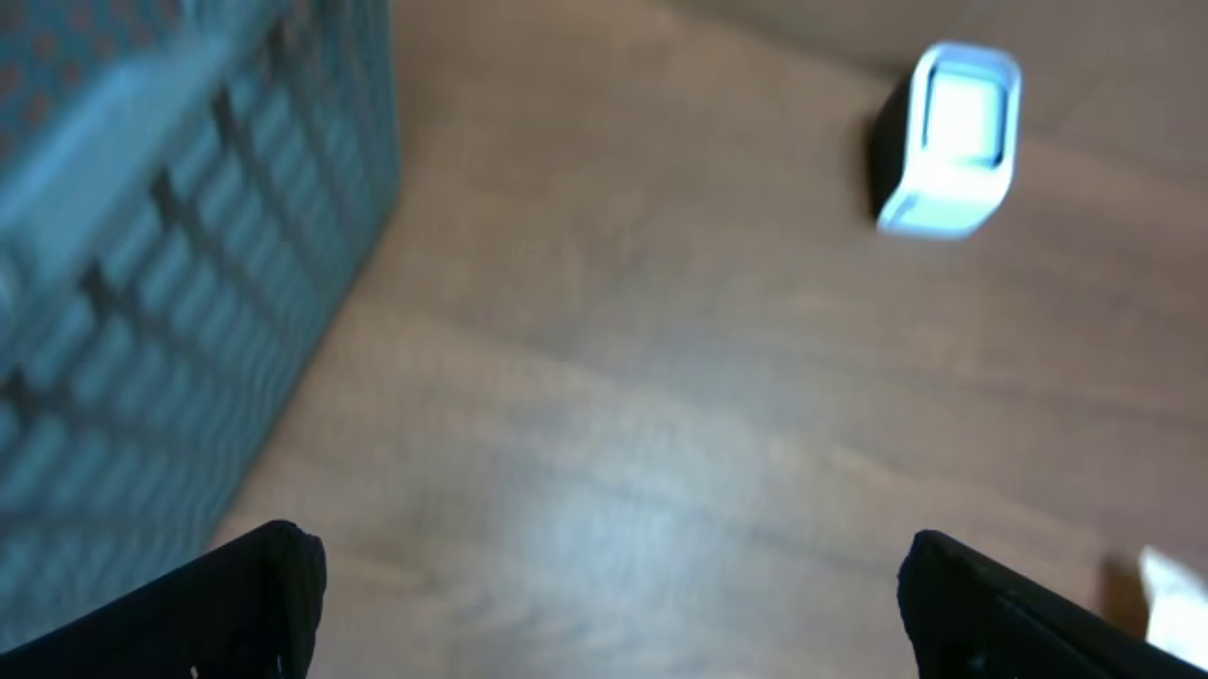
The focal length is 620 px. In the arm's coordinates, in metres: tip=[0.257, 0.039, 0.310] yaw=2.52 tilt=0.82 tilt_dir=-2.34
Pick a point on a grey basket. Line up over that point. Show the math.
Grey basket: pixel (199, 189)
Spot straight below the gripper: (525, 563)
Gap right in the image ≈ -0.129 m
Gap up in the image ≈ 0.123 m
Image right, in the arm's axes = (cos(yaw), sin(yaw)) = (cos(2.52), sin(2.52)) = (-0.813, 0.582)
Image up, in the arm's axes = (-sin(yaw), cos(yaw)) = (-0.582, -0.813)
Move = gap right × image right + gap up × image up = -0.129 × (-0.813, 0.582) + 0.123 × (-0.582, -0.813) = (0.033, -0.175) m
New position = tip + move = (0.257, 0.039) + (0.033, -0.175) = (0.290, -0.136) m
Distance to move = √(0.033² + (-0.175)²) = 0.178 m
Lined up already (within 0.02 m)? 0.178 ≥ 0.02, so no
